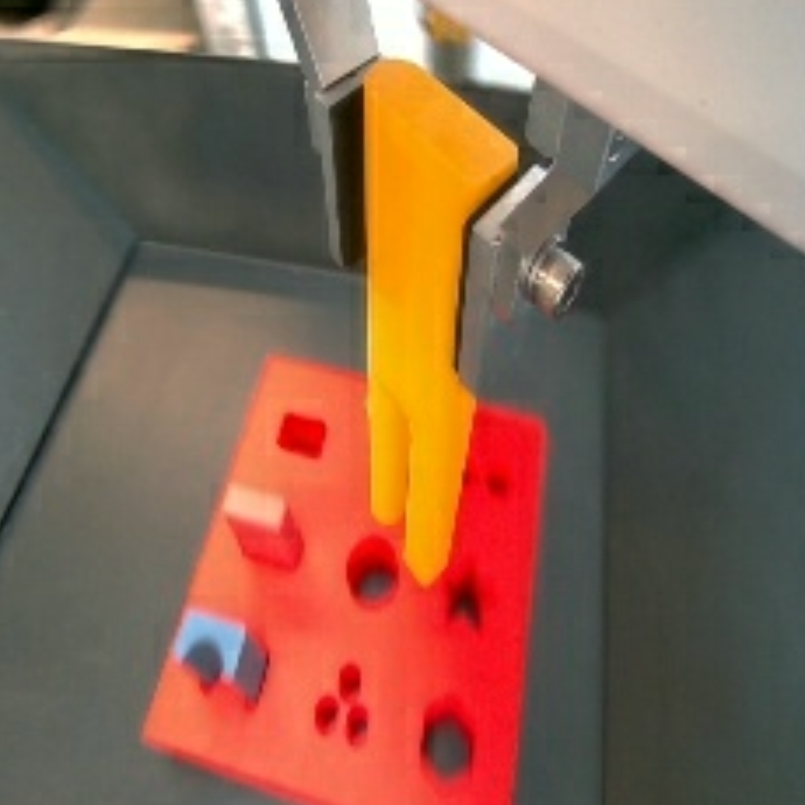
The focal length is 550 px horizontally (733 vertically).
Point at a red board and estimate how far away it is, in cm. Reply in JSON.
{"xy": [362, 694], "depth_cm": 34.7}
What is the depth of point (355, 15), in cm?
12.0
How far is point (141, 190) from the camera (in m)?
0.551
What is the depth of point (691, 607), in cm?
35.5
